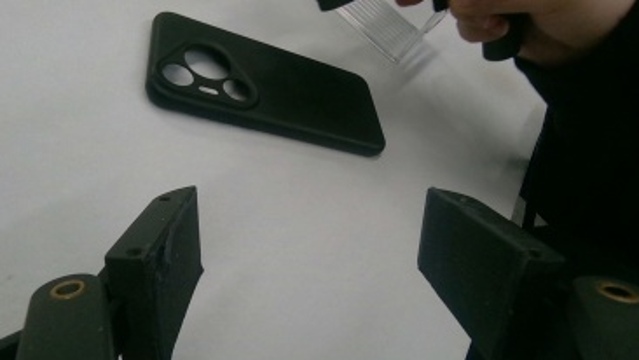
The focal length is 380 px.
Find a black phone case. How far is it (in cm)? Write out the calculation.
Pixel: (283, 95)
Endpoints: (150, 54), (380, 131)
Apparent span = √((380 − 150)² + (131 − 54)²) = 243 px
True span ≈ 16.3 cm
Depth = focal length × true span ÷ apparent span = 380 × 16.3 ÷ 243 = 25.5 cm
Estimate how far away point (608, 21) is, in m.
0.23
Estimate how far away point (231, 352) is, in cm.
16.4
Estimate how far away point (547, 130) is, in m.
0.41
